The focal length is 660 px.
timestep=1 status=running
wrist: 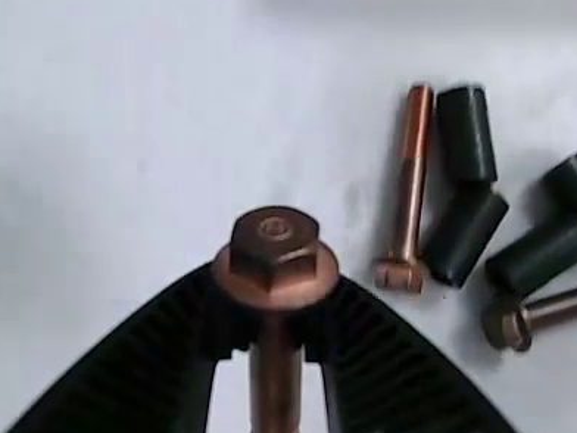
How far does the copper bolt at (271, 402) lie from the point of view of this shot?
roughly 13.2 cm
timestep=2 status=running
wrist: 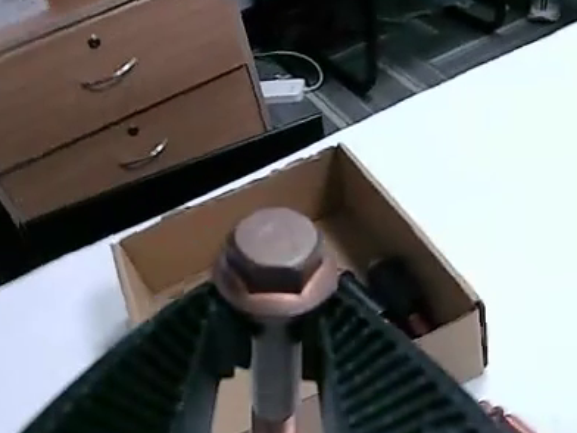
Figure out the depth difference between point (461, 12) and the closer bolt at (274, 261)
roughly 190.0 cm
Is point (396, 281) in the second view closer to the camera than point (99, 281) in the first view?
no
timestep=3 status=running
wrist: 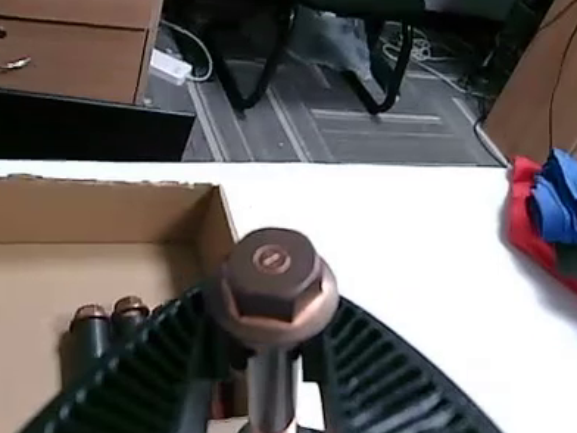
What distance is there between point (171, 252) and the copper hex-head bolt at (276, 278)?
roughly 32.2 cm
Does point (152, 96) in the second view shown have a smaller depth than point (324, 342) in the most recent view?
no
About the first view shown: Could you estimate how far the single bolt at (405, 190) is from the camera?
roughly 23.4 cm
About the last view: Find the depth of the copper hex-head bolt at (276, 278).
roughly 11.2 cm
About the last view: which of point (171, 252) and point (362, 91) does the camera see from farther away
point (362, 91)
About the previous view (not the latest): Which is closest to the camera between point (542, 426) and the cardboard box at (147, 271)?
point (542, 426)
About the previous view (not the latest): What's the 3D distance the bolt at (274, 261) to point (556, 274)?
roughly 29.8 cm
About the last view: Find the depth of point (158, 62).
roughly 182.6 cm
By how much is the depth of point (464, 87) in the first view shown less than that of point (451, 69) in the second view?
156.7 cm
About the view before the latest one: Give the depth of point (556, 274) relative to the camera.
roughly 37.2 cm
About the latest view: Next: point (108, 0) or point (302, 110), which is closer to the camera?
point (108, 0)
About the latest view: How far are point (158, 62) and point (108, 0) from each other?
roughly 68.6 cm
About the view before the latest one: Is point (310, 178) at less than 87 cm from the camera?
yes
